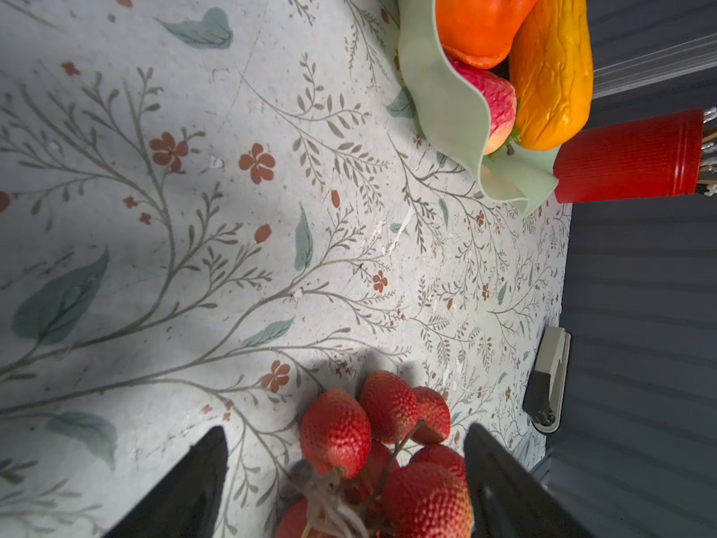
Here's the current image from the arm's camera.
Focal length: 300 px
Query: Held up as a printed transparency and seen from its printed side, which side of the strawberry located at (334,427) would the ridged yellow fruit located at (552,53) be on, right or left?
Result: right
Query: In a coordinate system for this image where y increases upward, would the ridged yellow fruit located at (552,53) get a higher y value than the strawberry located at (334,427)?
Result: yes
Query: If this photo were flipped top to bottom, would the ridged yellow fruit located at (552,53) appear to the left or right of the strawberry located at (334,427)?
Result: right
